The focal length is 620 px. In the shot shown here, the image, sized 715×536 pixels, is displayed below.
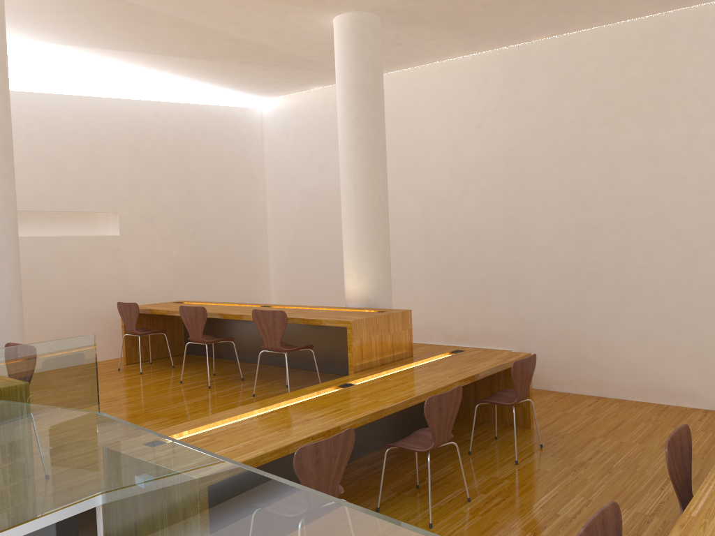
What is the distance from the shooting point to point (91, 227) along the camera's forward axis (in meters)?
6.97

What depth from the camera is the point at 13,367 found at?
266 centimetres

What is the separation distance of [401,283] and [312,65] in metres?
2.68

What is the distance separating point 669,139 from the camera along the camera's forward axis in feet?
17.6

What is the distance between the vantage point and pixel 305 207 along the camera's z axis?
8.21 meters

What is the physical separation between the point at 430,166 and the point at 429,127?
43 centimetres

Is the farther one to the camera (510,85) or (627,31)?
(510,85)

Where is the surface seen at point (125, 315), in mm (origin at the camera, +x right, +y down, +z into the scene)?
(-2286, 464, 6096)

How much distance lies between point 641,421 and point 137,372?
4.59 meters

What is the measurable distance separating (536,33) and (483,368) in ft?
11.1

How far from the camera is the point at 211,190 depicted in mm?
7988

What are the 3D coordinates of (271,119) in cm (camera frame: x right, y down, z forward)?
(-119, -205, 854)

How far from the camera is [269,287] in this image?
8.73 meters

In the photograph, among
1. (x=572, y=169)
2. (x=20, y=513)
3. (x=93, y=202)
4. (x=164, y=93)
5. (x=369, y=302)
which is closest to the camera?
(x=20, y=513)

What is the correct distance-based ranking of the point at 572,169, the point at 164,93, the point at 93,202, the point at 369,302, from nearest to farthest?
1. the point at 369,302
2. the point at 572,169
3. the point at 93,202
4. the point at 164,93

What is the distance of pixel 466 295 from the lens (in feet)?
22.1

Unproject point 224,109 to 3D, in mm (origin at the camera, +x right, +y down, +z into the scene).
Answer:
(-1753, -2084, 8160)

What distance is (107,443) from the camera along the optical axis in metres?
2.90

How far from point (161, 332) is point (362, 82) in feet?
10.4

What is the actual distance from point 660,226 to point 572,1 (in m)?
2.07

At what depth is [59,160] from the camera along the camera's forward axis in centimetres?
649

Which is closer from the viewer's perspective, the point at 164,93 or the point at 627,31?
the point at 627,31
